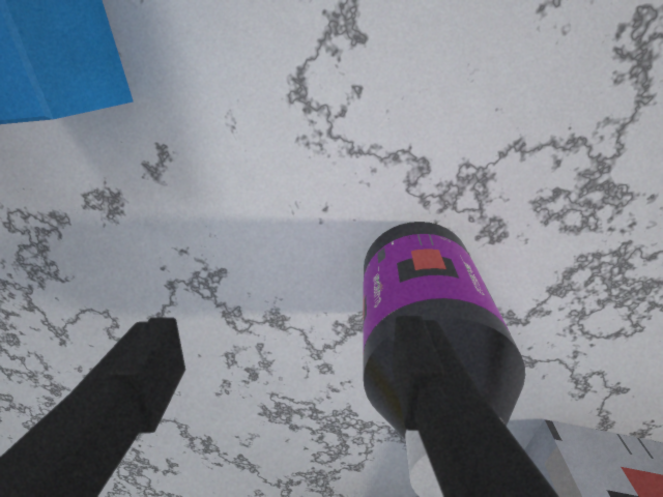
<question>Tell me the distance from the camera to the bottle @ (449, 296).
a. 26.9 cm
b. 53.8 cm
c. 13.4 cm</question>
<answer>c</answer>
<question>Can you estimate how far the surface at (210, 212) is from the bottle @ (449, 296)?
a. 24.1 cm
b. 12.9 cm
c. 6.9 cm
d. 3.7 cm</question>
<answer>b</answer>
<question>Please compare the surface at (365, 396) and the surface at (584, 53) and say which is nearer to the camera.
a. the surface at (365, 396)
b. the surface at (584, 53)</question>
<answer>b</answer>
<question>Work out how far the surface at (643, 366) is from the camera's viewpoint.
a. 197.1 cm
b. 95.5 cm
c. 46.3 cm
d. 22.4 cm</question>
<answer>d</answer>
